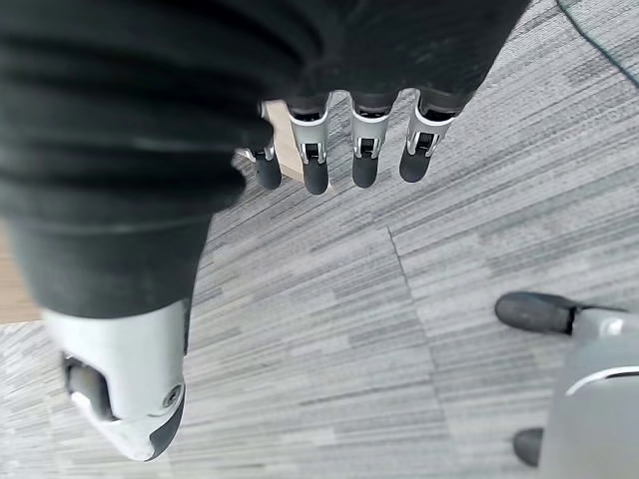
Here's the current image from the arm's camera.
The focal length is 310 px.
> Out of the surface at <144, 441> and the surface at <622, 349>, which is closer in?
Should be the surface at <144, 441>.
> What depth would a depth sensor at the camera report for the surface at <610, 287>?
Estimated at 47.9 centimetres.
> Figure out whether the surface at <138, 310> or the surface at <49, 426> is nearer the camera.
The surface at <138, 310> is nearer.
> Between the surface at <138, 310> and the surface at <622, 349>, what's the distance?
approx 40.2 centimetres
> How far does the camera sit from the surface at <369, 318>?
68.0 centimetres or so.
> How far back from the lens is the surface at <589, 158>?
I'd estimate 49.0 centimetres.
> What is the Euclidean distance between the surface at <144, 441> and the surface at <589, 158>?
Roughly 66.6 centimetres in a straight line.
